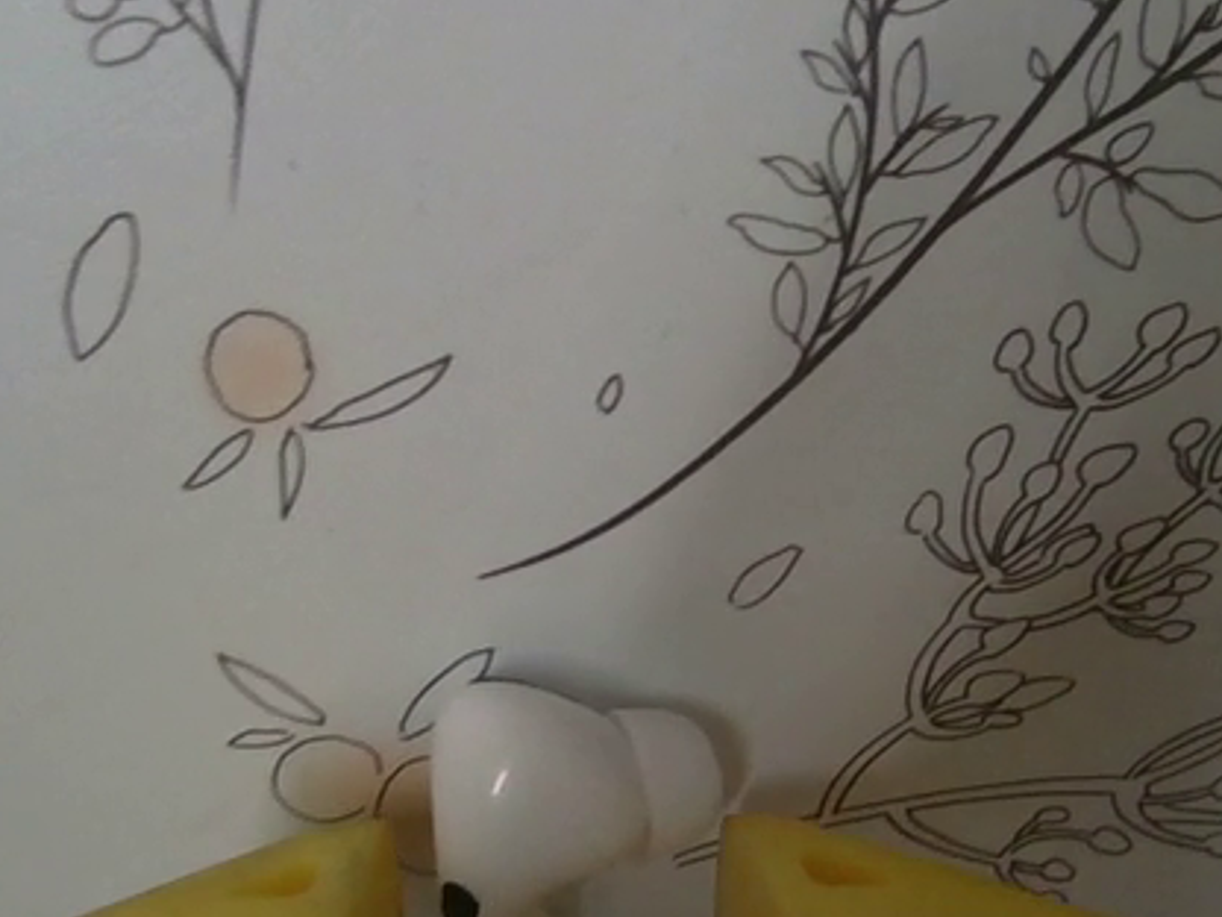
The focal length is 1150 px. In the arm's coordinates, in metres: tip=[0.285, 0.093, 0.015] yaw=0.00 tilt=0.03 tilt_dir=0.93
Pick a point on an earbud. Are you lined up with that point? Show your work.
Earbud: at (559, 789)
Spot straight below the gripper: (560, 871)
Offset right in the picture: about 0.000 m
Offset up in the picture: about 0.012 m
Picture right, in the arm's axes = (cos(yaw), sin(yaw)) = (cos(0.00), sin(0.00)) = (1.000, 0.000)
Picture up, in the arm's axes = (-sin(yaw), cos(yaw)) = (0.000, 1.000)
Move = offset right * picture right + offset up * picture up = 0.000 * (1.000, 0.000) + 0.012 * (0.000, 1.000) = (0.000, 0.012) m
Goal = tip + move = (0.285, 0.093) + (0.000, 0.012) = (0.285, 0.105) m
Length of the move = sqrt(0.000^2 + 0.012^2) = 0.012 m
Lined up (within 0.02 m)? 0.012 < 0.02, so yes
